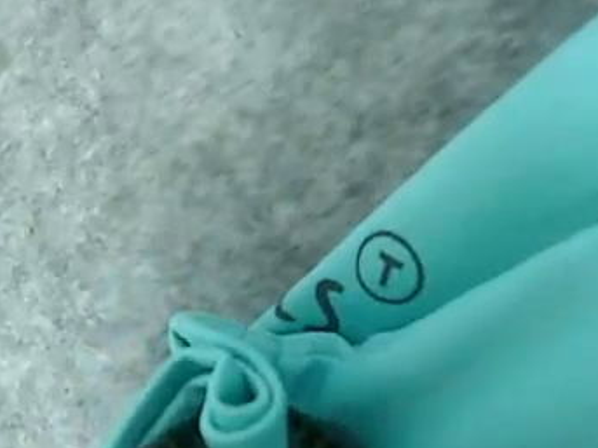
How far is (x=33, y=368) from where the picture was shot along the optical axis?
0.154 metres

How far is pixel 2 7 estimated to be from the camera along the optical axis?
0.527 ft

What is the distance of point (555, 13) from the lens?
0.134m

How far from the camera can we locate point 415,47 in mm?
139

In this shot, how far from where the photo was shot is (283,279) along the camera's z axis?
0.142 meters

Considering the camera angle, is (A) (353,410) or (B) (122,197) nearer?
(A) (353,410)

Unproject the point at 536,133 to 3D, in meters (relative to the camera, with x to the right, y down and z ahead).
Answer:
(0.036, -0.013, 0.120)

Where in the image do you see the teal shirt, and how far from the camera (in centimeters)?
(244,396), 12.0 centimeters

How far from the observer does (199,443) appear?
115 mm

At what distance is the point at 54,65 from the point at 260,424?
3.37 inches

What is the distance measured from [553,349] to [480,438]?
0.018 metres

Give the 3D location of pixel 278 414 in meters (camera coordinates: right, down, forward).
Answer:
(-0.003, 0.028, 0.113)

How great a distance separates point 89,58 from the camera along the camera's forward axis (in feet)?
0.509

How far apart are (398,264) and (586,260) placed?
2.8cm

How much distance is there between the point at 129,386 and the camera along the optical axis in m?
0.149

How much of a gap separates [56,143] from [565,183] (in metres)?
0.095

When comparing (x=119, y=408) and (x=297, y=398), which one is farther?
(x=119, y=408)
